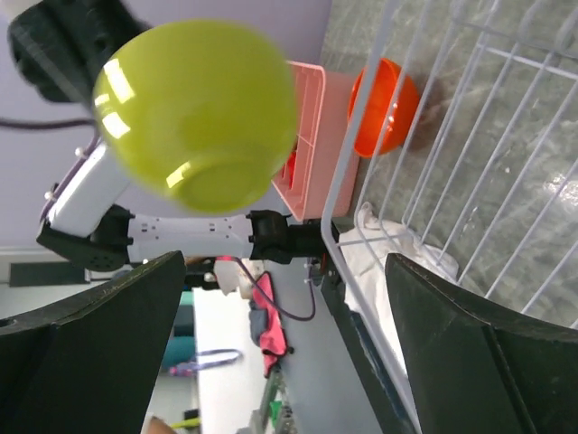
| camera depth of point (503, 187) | 0.308 metres. |
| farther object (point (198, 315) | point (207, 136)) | Point (198, 315). |
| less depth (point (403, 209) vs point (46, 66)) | Point (46, 66). |
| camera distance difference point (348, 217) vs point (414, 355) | 0.480 metres. |
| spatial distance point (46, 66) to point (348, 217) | 0.452 metres. |
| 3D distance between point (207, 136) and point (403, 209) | 0.334 metres. |
